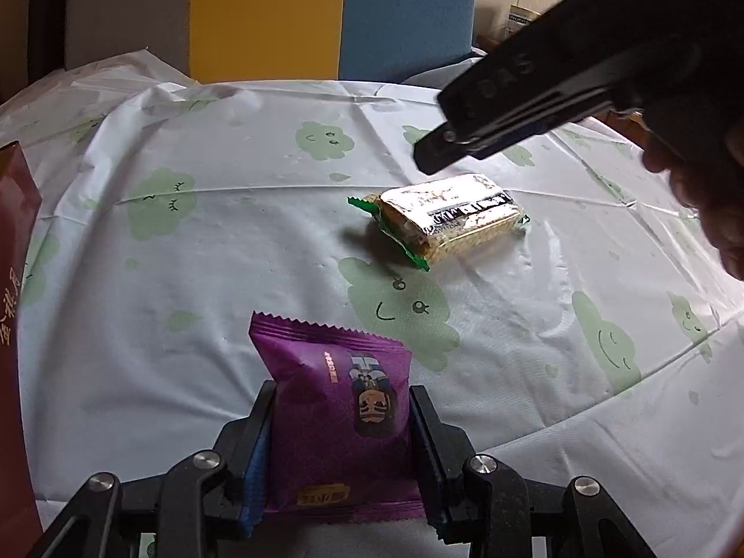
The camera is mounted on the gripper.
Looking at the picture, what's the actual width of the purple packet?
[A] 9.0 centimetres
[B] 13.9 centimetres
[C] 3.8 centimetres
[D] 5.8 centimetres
[C] 3.8 centimetres
